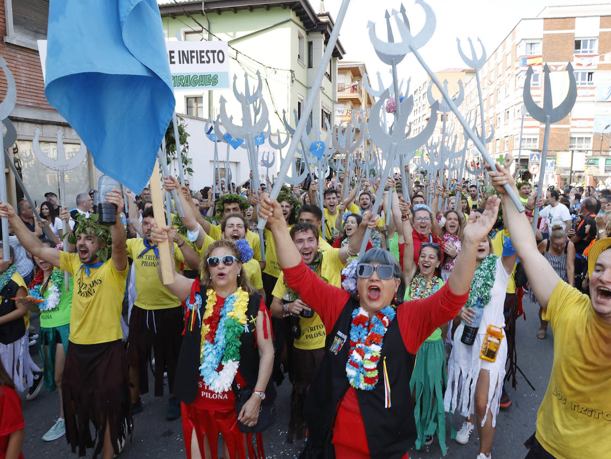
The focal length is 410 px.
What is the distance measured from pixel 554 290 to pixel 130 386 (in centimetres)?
335

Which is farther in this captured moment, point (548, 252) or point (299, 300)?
point (548, 252)

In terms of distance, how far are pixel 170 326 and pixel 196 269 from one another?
763mm

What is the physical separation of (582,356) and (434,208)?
16.8 feet

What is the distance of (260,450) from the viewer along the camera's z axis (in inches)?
110

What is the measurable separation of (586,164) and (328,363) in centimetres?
3978

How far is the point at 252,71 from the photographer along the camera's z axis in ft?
66.2

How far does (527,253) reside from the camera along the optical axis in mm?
2060

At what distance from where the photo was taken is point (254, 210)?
534cm

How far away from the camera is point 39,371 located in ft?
15.0

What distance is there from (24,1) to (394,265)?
11496 millimetres

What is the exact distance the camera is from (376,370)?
206cm

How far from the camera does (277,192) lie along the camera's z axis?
6.94 feet

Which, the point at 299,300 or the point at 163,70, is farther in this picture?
the point at 299,300

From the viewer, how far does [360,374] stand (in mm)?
2087

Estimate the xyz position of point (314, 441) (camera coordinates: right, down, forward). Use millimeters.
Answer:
(49, 1092, 2153)

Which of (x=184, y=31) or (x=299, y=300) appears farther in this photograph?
(x=184, y=31)

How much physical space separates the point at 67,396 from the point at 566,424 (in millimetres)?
3214

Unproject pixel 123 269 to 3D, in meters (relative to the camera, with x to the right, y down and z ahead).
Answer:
(-1.36, 0.30, 3.15)

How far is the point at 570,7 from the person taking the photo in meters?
36.2

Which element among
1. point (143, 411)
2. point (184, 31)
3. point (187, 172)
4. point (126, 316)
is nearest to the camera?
point (143, 411)

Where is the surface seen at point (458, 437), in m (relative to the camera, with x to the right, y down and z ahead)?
(1.28, 1.74, 3.45)

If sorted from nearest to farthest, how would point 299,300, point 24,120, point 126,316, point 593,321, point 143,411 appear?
point 593,321 < point 299,300 < point 143,411 < point 126,316 < point 24,120
